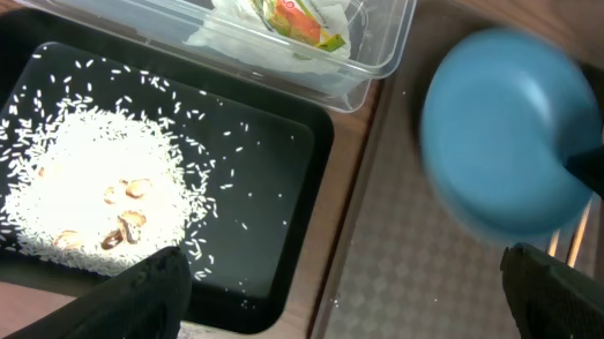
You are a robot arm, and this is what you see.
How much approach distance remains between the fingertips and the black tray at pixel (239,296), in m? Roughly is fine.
0.15 metres.

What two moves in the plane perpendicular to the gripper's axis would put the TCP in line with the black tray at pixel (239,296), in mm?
Left by 87 millimetres, then down by 190 millimetres.

